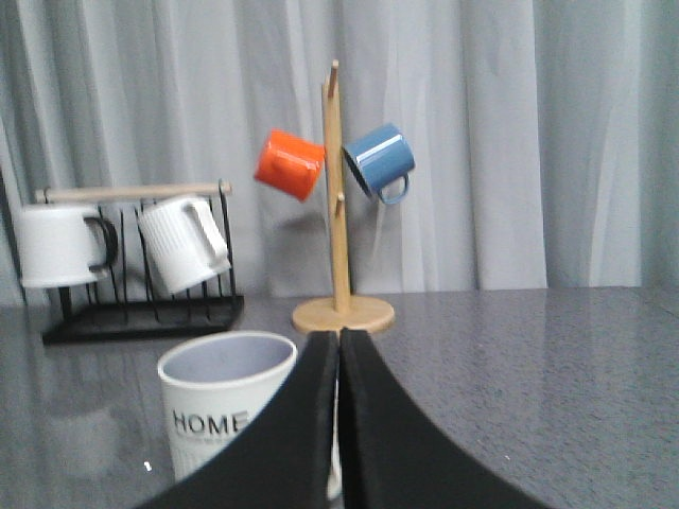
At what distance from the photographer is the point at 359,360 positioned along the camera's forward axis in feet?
0.31

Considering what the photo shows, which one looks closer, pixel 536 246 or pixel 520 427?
pixel 520 427

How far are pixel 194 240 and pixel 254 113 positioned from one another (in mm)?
237

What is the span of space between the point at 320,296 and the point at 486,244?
0.26m

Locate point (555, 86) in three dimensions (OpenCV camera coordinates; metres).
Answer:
(0.293, -0.208, 0.704)

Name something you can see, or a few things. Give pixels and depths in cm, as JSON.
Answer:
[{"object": "cup", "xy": [224, 407], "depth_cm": 28.3}]

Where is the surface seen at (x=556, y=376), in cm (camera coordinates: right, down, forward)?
(20.2, 12.3, 48.1)

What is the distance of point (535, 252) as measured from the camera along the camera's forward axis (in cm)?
73.9

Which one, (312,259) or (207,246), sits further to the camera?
(312,259)

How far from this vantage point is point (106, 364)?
574mm

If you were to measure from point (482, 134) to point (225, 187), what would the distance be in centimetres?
35.6

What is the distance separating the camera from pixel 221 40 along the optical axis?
76.6 centimetres

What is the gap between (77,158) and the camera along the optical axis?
0.82 meters

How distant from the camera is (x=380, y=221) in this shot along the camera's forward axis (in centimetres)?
75.0

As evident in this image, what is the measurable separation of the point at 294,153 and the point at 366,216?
166mm

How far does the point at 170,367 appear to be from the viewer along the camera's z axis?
31.7cm

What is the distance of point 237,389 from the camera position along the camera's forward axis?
11.10 inches

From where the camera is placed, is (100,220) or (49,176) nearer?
(100,220)
